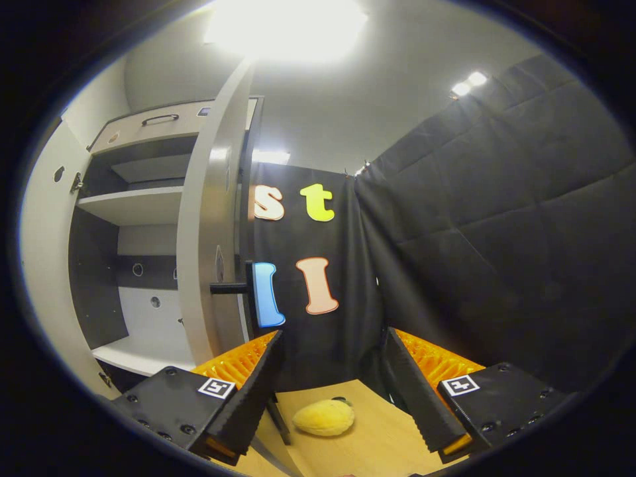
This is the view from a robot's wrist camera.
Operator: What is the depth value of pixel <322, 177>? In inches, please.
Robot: ~46.9 inches
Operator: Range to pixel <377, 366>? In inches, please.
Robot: ~34.0 inches
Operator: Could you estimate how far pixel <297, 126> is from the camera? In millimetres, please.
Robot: ~1514 millimetres
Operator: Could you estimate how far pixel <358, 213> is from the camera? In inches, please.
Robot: ~45.2 inches
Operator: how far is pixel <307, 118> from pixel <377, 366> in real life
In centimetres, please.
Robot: ~201.2 centimetres
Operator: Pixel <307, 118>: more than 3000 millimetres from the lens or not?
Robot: no
